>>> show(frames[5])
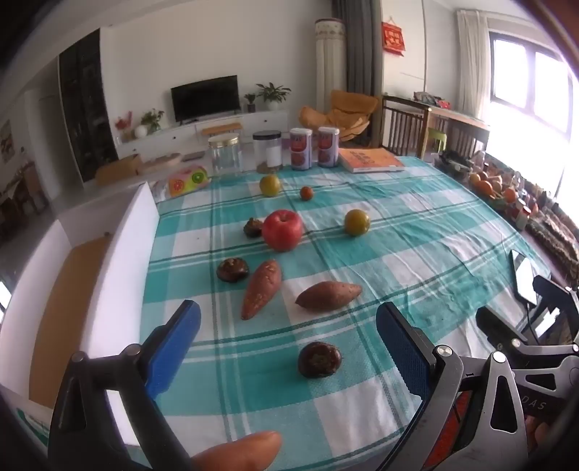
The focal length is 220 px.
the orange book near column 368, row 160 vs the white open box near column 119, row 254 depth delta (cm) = 39.9
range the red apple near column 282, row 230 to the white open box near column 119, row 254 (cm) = 25.1
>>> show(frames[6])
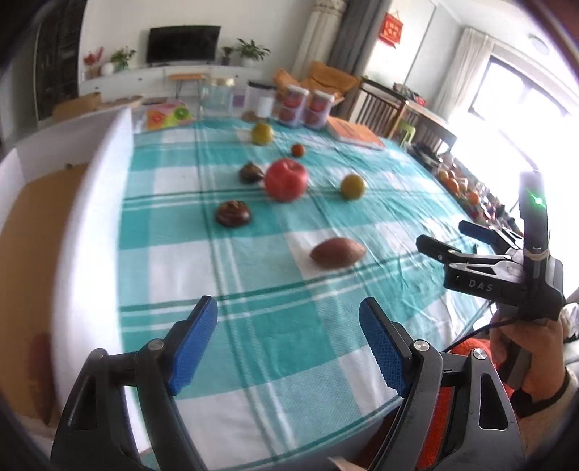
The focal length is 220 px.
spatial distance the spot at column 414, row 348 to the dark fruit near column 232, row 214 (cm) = 24.7
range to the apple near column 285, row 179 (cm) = 31.3
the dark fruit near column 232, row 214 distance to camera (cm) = 27.4
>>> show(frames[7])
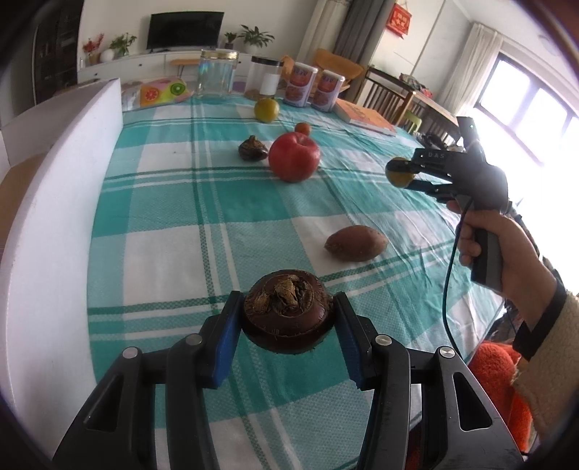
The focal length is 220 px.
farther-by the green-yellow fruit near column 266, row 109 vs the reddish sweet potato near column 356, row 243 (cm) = 16.2
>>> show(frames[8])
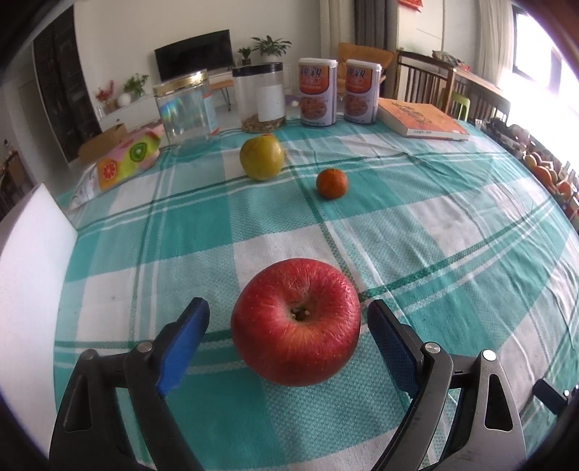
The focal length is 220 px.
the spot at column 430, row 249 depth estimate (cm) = 17.2
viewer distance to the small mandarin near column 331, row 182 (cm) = 20.7
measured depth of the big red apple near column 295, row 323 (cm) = 9.1
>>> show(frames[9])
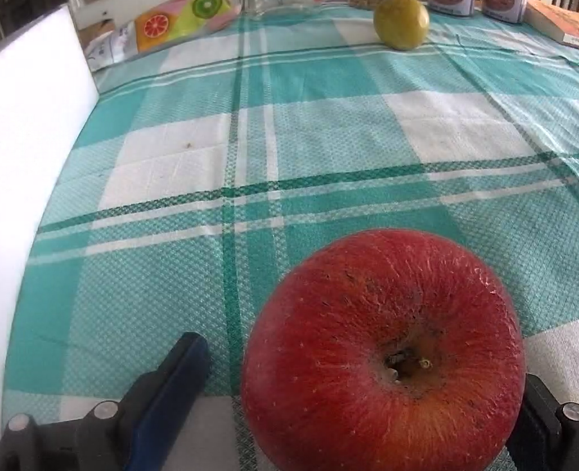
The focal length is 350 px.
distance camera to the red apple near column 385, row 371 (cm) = 6.0
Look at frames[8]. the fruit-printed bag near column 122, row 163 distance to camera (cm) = 26.8
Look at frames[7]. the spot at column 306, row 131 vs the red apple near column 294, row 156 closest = red apple near column 294, row 156
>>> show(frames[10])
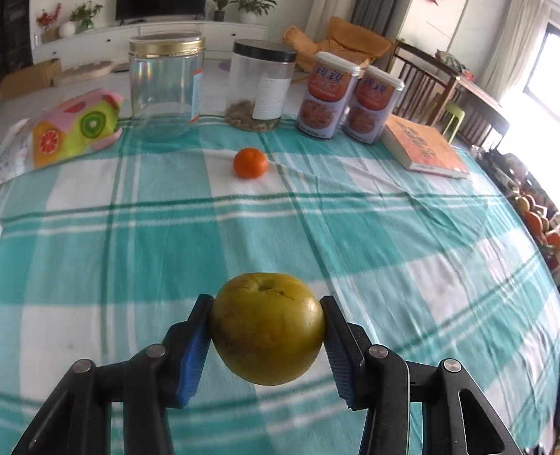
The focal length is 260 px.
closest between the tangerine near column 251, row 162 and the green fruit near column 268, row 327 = green fruit
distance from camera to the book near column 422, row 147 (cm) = 40.4
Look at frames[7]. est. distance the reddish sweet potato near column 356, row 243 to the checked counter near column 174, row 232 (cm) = 17.9
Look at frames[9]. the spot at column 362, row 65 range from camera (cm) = 24.4
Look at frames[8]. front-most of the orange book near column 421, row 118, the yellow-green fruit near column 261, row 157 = yellow-green fruit
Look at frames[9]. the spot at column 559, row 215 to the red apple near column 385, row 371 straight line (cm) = 14.2
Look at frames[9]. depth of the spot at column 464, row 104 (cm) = 20.1
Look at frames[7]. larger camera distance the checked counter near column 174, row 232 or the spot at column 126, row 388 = checked counter near column 174, row 232
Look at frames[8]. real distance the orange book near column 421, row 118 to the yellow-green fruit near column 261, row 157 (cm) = 35.7
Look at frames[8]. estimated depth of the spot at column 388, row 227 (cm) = 19.3
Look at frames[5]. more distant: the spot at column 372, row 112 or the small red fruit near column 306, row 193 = spot at column 372, row 112
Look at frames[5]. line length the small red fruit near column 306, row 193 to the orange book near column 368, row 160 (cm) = 30.8
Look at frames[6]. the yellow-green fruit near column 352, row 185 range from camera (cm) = 38.4
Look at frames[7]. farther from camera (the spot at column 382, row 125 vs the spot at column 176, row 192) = spot at column 382, row 125
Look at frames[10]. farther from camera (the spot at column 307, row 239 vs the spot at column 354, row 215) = spot at column 354, row 215
